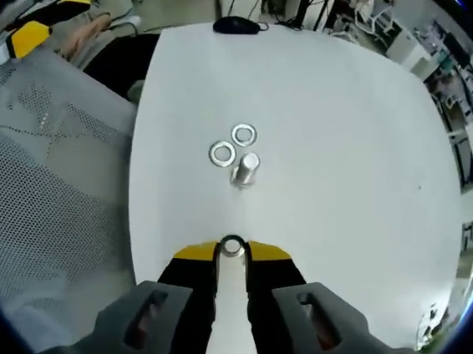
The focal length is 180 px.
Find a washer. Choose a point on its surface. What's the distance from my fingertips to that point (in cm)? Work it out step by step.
Where the fingertips would meet: at (239, 236), depth ≈ 12.8 cm
Washer: at (223, 144), depth ≈ 24.7 cm
Ahead = object depth - fingertip depth = 24.7 - 12.8 = 11.9 cm
Right of the fingertips ≈ -1.3 cm
Down from the fingertips ≈ -8.4 cm
Straight-line distance = √(ahead² + right² + down²) = √(11.9² + (-1.3)² + (-8.4)²) = 14.6 cm
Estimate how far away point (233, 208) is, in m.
0.22
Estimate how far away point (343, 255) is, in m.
0.20
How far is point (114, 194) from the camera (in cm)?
24.4
